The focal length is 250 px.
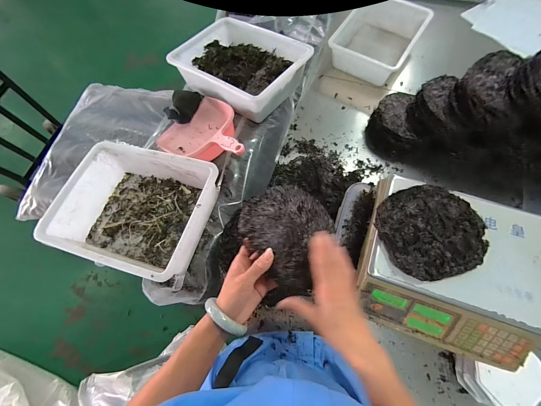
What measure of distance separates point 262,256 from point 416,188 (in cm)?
37.8

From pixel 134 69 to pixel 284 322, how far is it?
6.685ft

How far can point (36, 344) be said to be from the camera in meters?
1.270

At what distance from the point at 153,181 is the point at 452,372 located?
94.5 cm

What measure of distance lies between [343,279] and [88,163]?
0.665 metres

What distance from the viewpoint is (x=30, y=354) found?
4.104 feet

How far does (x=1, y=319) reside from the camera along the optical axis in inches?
52.88

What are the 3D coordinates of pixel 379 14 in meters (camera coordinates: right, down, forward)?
(0.453, -0.785, 1.039)

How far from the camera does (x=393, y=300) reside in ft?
1.673

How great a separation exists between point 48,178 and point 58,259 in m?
0.827

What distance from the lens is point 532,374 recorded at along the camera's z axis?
0.566 m

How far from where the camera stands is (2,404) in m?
1.100

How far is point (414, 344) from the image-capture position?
66.3cm

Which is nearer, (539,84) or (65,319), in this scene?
(539,84)

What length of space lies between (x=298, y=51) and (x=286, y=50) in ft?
0.145

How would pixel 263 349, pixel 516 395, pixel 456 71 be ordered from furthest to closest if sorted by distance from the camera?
pixel 456 71 > pixel 516 395 > pixel 263 349

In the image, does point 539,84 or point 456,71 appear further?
point 456,71

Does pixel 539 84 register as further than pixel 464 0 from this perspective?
No

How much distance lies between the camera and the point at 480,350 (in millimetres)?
493

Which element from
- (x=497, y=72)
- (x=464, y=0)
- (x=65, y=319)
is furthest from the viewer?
(x=65, y=319)

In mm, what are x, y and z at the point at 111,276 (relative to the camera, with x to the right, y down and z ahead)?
(-878, 406, 1376)

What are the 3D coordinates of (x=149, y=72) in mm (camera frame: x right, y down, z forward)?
(-852, -915, 1751)

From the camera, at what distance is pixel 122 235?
64.6 centimetres
